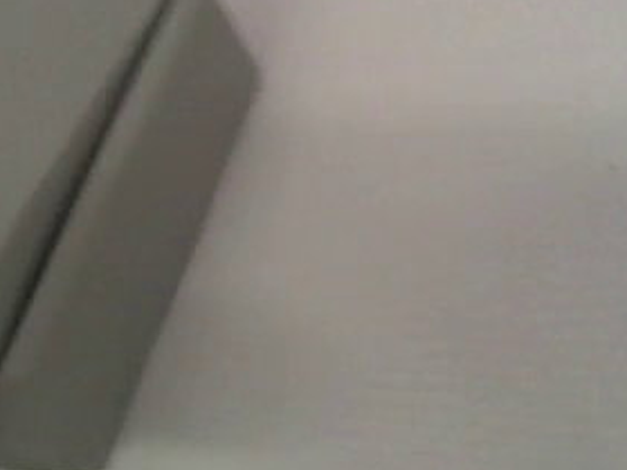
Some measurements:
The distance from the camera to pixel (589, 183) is 0.184m.
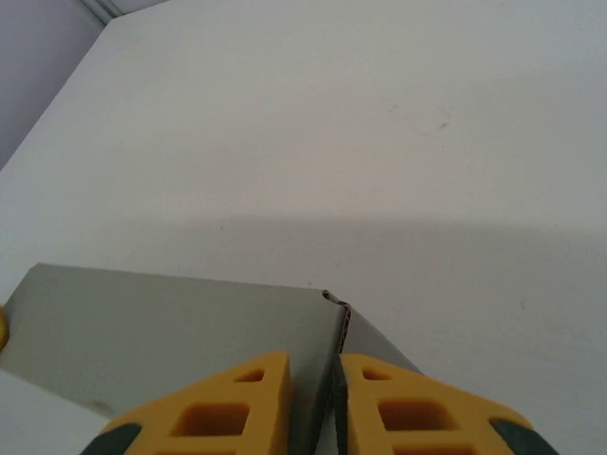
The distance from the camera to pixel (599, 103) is 0.196m.
